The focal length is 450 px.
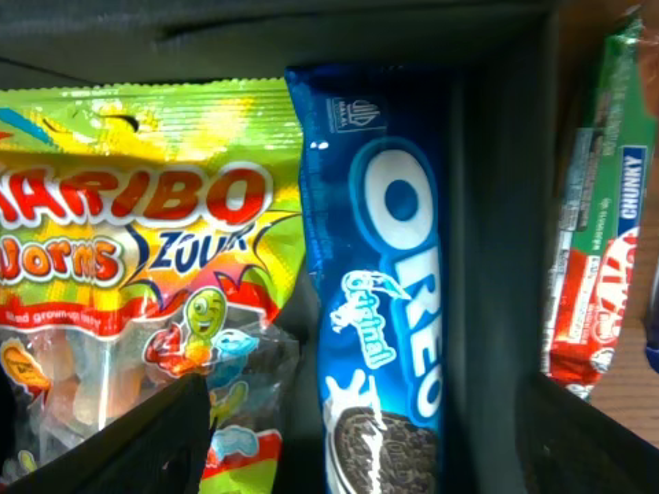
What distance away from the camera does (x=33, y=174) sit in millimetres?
155

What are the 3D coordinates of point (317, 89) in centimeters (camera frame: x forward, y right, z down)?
(12.9, -0.3, -4.5)

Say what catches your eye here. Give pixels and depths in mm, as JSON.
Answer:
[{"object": "red-green wrapped bar", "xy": [596, 261], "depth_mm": 142}]

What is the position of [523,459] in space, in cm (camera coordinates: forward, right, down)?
(8.7, 3.9, 4.3)

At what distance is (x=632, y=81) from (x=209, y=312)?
15.9cm

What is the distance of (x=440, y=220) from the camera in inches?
5.42

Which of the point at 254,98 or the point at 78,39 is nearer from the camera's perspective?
the point at 78,39

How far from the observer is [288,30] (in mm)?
90

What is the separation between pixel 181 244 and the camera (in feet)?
0.506

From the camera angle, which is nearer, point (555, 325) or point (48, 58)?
point (48, 58)

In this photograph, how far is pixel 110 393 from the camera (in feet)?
0.549

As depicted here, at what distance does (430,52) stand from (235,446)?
135mm

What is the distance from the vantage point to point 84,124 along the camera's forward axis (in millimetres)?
152

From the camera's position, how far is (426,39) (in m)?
0.097

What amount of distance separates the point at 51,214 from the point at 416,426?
5.59 inches

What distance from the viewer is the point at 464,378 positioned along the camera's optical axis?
15.9 centimetres

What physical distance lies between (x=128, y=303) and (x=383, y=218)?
0.309ft

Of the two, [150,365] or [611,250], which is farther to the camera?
[150,365]
